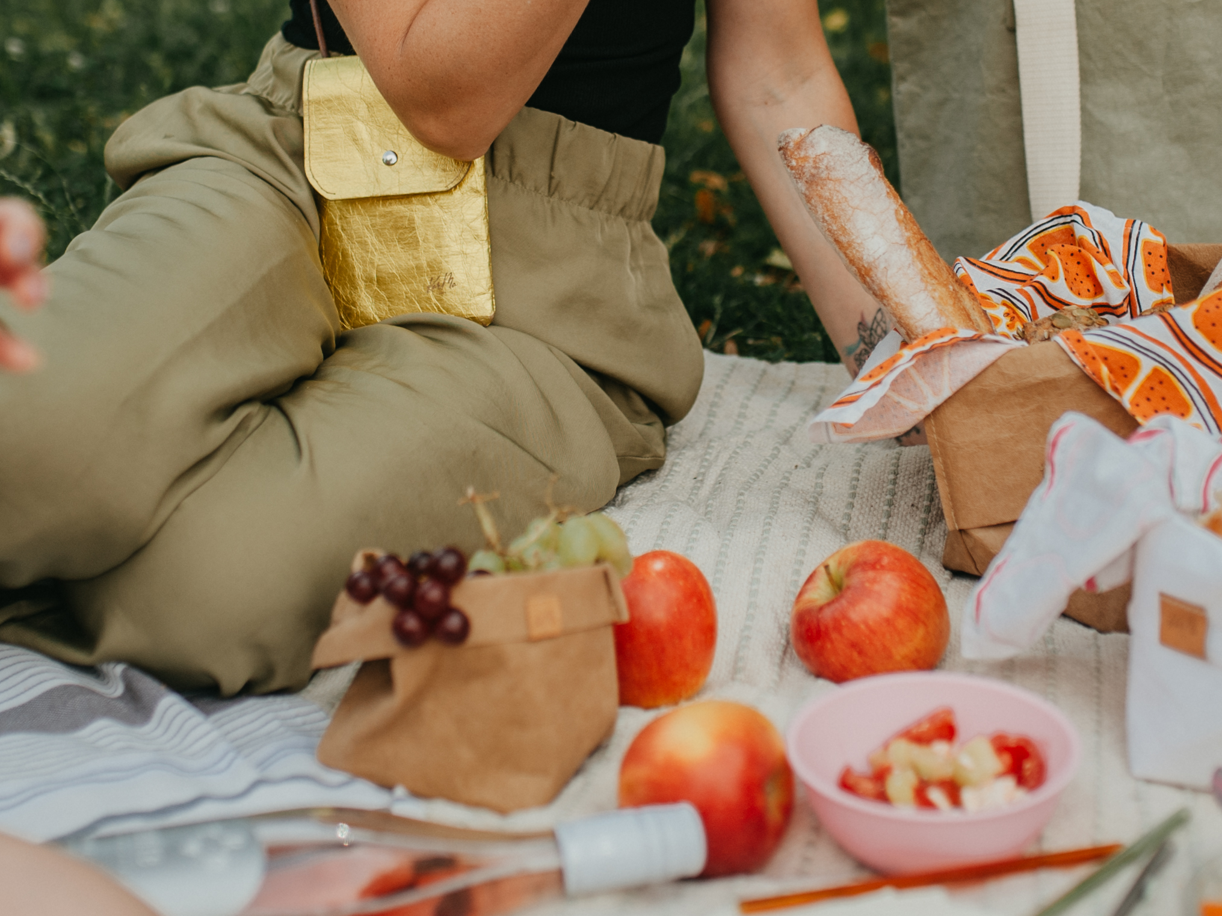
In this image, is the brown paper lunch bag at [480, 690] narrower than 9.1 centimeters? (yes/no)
No
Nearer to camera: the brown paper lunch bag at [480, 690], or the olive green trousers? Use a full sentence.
Of the two, the brown paper lunch bag at [480, 690] and the olive green trousers, the one nearest the camera is the brown paper lunch bag.
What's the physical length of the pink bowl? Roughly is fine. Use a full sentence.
End to end, the pink bowl spans about 14 centimeters.
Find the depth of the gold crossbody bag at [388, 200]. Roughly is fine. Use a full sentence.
The distance from the camera to the gold crossbody bag at [388, 200] comes out to 151 centimeters.
